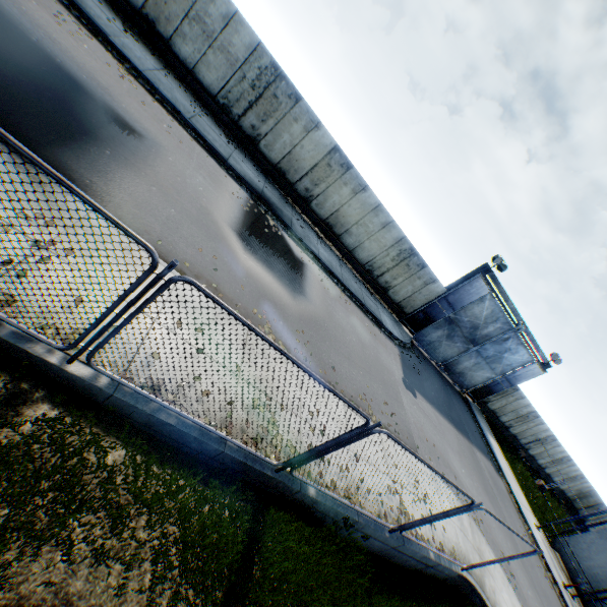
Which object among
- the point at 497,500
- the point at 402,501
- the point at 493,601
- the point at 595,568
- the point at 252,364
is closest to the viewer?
the point at 252,364

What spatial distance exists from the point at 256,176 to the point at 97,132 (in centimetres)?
758

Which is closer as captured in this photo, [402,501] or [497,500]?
[402,501]

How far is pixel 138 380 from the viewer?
475cm

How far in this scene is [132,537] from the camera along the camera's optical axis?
12.4 feet

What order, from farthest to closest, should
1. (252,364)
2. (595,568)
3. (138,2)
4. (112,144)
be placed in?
(595,568) → (138,2) → (112,144) → (252,364)

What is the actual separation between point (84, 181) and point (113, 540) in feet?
20.0

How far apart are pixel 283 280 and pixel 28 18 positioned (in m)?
9.12

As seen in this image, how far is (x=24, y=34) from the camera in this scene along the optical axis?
737 cm

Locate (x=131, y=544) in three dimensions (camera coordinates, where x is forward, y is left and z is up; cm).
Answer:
(380, 198, -277)

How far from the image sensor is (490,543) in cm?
1276

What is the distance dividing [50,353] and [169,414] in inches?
68.1

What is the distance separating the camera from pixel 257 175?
47.3 ft

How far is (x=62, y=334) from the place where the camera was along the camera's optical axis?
4.27 m

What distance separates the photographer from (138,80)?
35.2 ft

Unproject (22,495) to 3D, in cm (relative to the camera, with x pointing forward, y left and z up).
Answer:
(320, 272, -186)

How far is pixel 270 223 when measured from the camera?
43.0 ft

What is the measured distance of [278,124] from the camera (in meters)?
14.4

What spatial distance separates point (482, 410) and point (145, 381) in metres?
29.7

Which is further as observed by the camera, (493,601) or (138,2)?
(138,2)

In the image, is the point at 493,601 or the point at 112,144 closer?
the point at 112,144

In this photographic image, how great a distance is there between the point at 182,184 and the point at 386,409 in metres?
10.1

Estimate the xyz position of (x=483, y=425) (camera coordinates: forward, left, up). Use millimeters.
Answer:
(24231, -13404, -9036)
